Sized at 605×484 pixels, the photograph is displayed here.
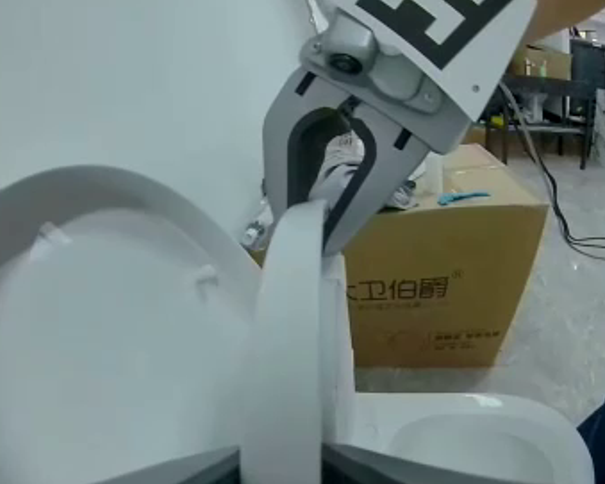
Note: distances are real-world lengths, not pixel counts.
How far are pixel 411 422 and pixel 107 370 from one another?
48.1cm

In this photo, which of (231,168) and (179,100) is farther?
(231,168)

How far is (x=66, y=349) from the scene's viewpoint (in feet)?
0.464

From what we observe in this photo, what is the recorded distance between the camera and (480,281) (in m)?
0.674

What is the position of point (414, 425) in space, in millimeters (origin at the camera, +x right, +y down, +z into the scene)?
(216, 322, 397)

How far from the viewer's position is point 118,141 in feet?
1.402

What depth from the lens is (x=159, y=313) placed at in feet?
0.756

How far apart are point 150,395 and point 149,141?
49.1cm

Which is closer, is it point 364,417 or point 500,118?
point 364,417

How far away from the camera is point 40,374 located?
118 mm

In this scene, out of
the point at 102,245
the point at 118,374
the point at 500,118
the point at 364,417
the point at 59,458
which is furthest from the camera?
the point at 500,118

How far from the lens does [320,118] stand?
0.182 meters

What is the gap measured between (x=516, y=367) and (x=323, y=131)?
1120 millimetres

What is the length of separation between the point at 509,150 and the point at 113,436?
3.374m

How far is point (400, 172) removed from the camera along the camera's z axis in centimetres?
16.6

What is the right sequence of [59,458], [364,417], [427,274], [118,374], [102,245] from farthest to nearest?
[427,274] → [364,417] → [102,245] → [118,374] → [59,458]

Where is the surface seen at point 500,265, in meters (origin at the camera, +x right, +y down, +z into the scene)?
(0.523, 0.034, 0.640)

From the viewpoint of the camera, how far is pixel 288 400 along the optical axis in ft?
0.212

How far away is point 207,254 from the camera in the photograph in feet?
1.001

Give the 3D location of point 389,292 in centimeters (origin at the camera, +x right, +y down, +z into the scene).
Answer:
(25.1, 13.5, 74.7)

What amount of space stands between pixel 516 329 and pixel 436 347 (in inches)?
17.74

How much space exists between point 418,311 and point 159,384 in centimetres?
74.8

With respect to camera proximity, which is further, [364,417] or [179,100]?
[179,100]
